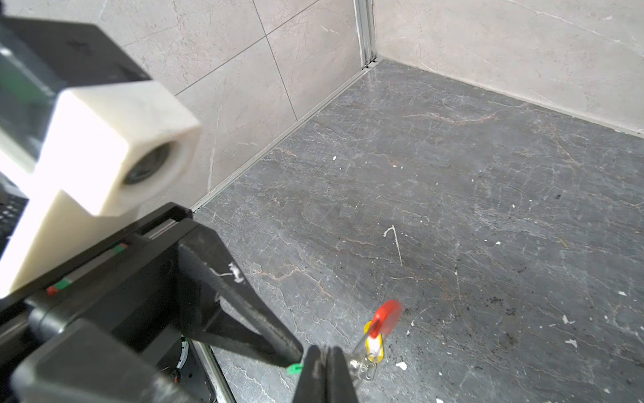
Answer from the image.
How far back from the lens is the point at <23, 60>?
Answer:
2.5 inches.
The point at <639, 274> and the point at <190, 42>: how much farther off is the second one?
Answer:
7.7 inches.
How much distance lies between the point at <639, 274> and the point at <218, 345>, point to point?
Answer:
19.3 inches.
